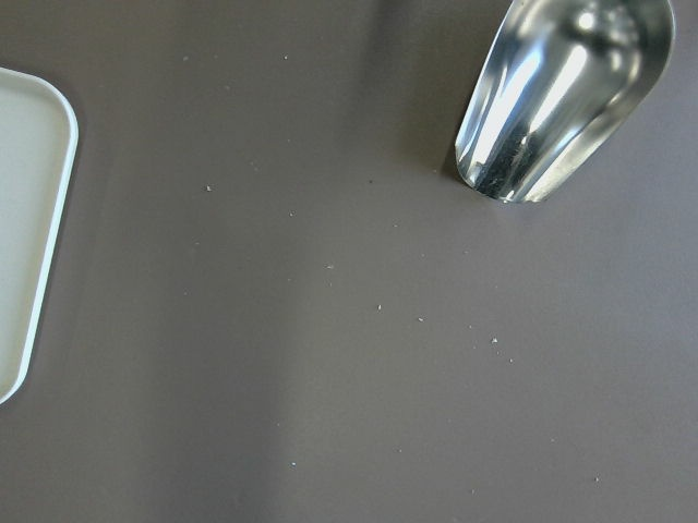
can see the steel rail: no
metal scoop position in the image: (x=562, y=93)
